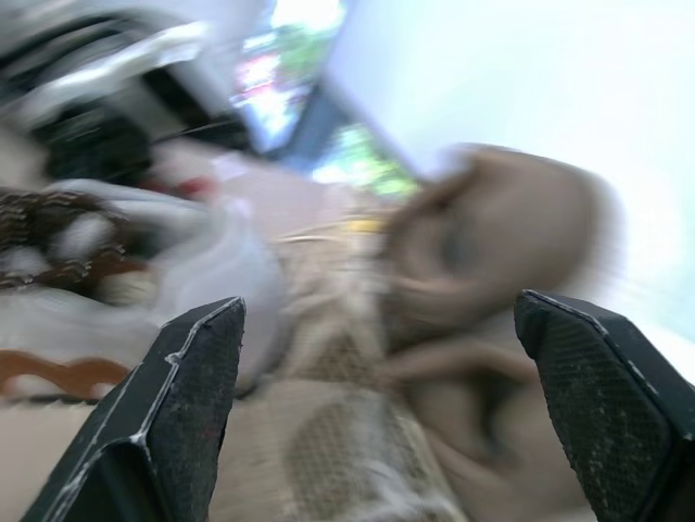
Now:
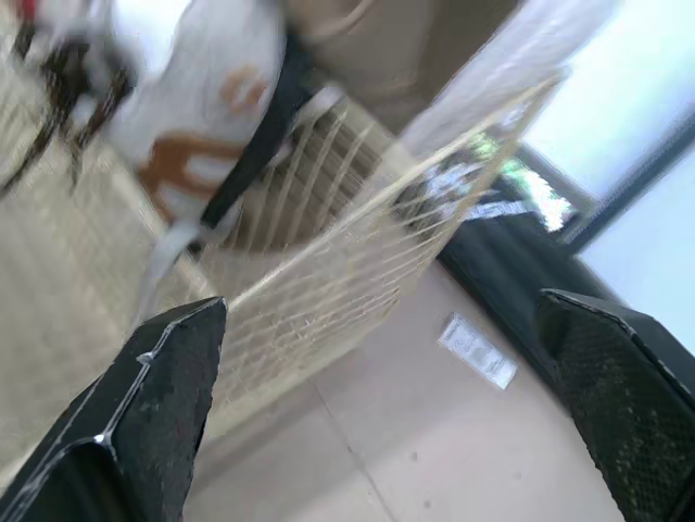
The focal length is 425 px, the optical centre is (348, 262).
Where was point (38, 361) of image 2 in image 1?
out of view
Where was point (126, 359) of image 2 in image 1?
on the gripper
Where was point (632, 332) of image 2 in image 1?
on the gripper
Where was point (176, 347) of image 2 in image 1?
on the gripper
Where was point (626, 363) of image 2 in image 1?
on the gripper
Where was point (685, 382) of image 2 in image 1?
on the gripper
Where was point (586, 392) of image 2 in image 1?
on the gripper
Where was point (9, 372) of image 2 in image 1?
out of view
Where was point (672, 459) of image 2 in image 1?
on the gripper
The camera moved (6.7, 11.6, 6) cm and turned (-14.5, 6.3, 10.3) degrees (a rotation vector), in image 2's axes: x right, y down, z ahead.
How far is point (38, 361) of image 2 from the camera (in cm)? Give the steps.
Same point in image 1: out of view, so can't triangulate
Depth by eye ≈ 23.1 cm
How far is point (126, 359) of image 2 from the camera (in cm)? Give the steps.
Same point in image 1: it moves with the camera, so can't triangulate
Depth by eye ≈ 6.8 cm
